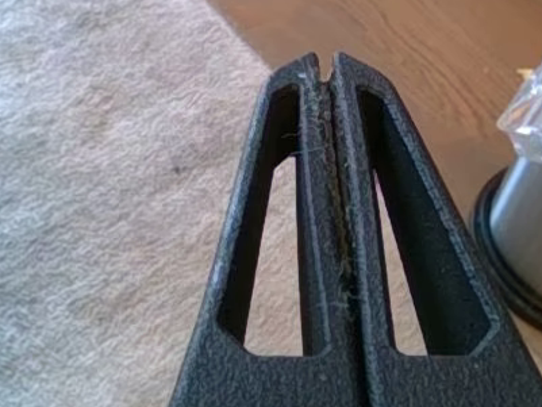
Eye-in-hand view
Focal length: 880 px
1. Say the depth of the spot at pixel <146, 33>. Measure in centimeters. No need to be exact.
113 cm
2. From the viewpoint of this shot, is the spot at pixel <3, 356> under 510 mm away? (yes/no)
no
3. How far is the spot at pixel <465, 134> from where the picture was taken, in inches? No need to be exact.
43 in
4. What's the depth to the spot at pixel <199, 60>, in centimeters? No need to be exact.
111 cm
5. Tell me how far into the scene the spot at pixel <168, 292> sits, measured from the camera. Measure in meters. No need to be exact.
0.91 m
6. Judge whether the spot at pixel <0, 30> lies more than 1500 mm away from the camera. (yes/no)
no
